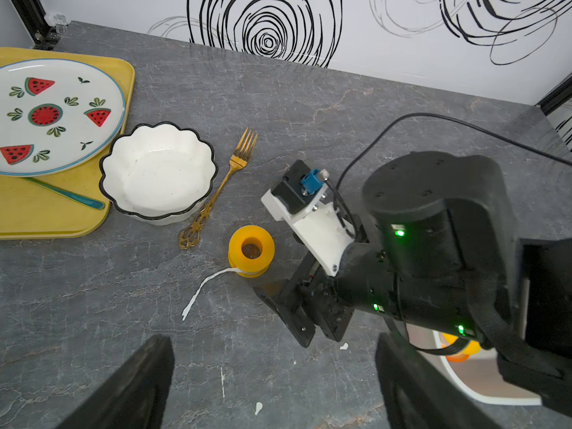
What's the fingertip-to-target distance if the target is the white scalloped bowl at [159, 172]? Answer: roughly 13.1 inches
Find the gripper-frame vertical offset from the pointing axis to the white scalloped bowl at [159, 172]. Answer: down: 2.2 inches
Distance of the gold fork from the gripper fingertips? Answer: roughly 12.2 inches
